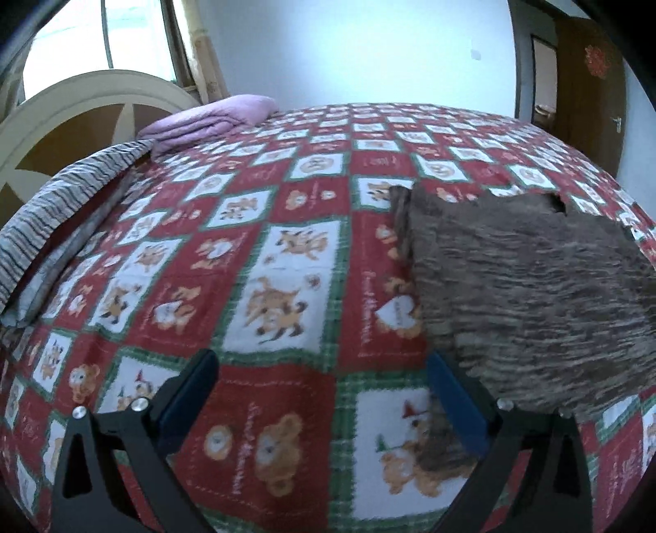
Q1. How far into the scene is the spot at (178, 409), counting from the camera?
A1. 0.066 m

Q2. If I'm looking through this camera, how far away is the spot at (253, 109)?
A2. 0.741 m

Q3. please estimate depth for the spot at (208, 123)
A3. 0.678 m

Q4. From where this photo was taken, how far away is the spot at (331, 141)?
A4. 0.451 m

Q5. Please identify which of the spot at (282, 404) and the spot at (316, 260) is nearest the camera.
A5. the spot at (282, 404)

